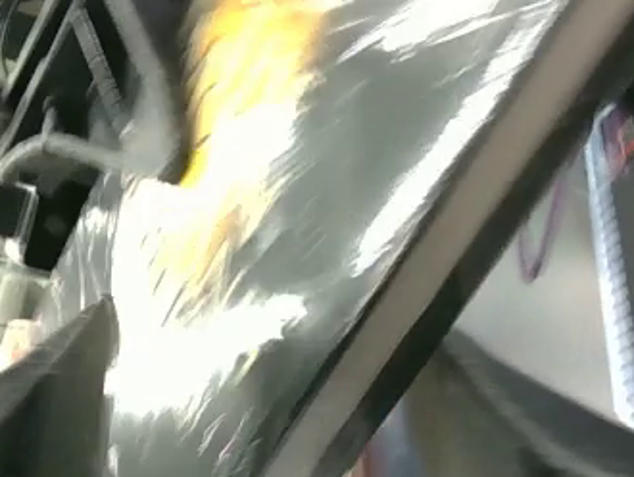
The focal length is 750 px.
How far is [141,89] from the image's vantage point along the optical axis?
0.202m

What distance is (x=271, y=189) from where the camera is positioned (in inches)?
5.57

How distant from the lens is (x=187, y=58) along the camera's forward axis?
201mm

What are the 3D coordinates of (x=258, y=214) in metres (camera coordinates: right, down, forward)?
(-0.011, -0.005, 0.143)

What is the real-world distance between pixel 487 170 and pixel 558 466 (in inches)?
1.55

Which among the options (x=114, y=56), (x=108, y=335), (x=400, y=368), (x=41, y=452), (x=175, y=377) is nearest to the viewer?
(x=41, y=452)

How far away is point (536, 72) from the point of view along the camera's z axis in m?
0.094

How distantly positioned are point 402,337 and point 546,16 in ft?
0.154

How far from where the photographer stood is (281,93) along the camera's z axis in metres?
0.151

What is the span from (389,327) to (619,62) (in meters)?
0.046

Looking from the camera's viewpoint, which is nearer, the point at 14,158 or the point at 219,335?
the point at 219,335

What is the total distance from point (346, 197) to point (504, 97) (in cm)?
3.2

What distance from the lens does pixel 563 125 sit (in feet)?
0.316

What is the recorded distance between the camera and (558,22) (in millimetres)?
91

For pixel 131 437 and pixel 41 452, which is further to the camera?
pixel 131 437

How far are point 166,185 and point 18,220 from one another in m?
0.143

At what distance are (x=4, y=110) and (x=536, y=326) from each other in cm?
47.3

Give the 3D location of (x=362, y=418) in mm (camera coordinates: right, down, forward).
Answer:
(7, 27, 115)

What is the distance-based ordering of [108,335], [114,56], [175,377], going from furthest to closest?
[114,56] → [175,377] → [108,335]

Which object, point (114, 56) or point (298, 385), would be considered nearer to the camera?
point (298, 385)

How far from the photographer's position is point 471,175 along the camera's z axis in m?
0.098

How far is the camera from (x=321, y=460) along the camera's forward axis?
0.117 m

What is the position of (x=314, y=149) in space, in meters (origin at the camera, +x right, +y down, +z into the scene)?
(-0.001, -0.016, 0.132)
